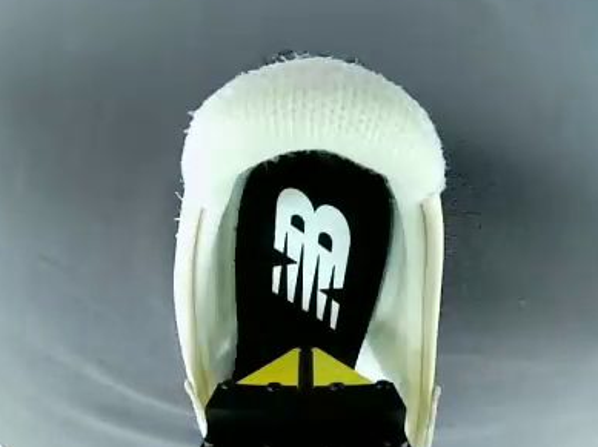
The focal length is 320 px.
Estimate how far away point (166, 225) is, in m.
0.161
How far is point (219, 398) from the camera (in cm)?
7.1
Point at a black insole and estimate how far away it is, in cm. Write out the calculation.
Position in the image: (312, 223)
Edges: (235, 265), (384, 267)
Apparent size = sqrt((384 - 235)^2 + (267 - 265)^2) = 149 px
Physical size ≈ 5.9 cm
Depth = focal length * physical size / apparent size = 320 * 5.9 / 149 = 12.7 cm
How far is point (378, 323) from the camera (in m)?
0.127
